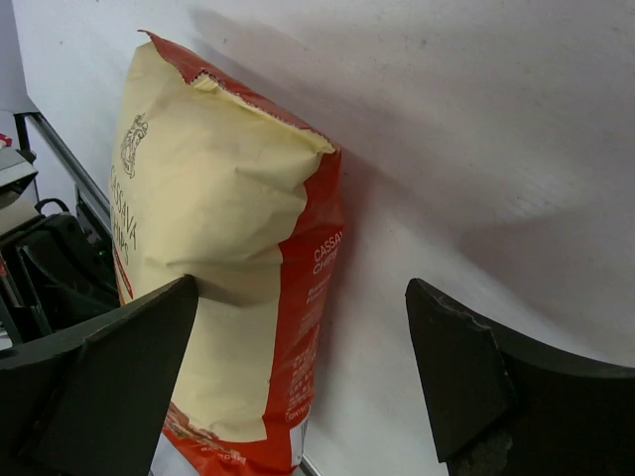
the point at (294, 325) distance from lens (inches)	6.7
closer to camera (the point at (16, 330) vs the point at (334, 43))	point at (334, 43)
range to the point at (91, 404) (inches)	3.2
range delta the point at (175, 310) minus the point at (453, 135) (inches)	-1.1
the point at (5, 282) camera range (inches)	10.7
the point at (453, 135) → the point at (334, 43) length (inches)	2.9
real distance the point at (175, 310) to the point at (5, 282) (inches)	8.8
